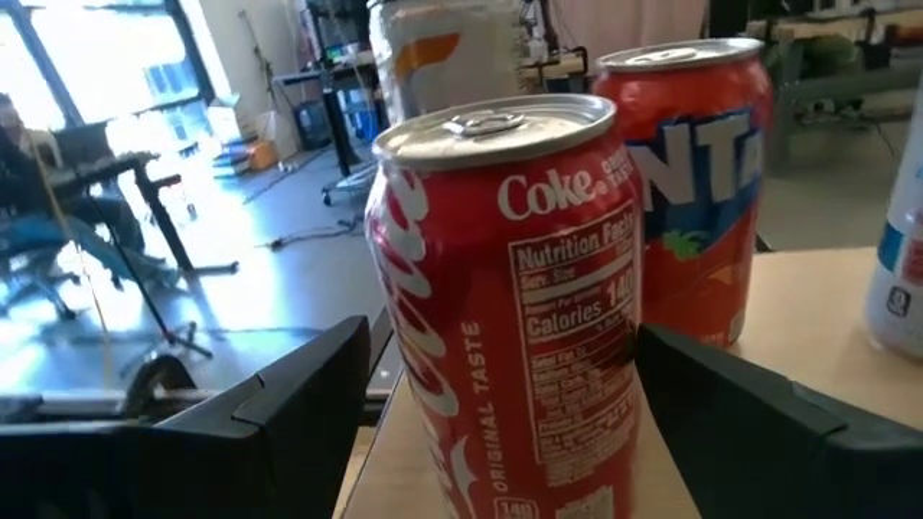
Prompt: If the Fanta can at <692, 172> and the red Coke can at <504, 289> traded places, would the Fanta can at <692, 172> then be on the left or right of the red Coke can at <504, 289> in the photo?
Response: left

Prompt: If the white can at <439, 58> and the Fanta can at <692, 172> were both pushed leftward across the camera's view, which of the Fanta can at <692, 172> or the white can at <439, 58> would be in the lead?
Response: the white can

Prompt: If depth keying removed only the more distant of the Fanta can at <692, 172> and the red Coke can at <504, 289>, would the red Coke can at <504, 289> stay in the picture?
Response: yes

